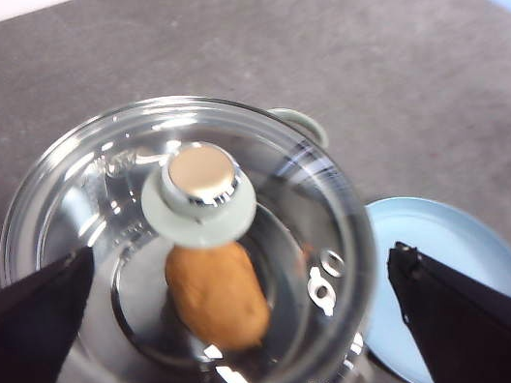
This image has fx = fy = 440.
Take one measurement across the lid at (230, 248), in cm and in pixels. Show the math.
True size ~ 24.3 cm
Edge pixels: (1, 248), (373, 248)
Apparent size = 373 - 1 = 372 px
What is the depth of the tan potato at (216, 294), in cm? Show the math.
True size ~ 6.3 cm
Edge pixels: (177, 309), (258, 280)
Apparent size = sqrt((258 - 177)**2 + (309 - 280)**2) = 86 px
Depth = focal length * true size / apparent size = 440 * 6.3 / 86 = 32.2 cm
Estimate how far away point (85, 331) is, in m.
0.332
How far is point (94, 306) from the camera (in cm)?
35.4
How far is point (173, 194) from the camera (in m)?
0.250
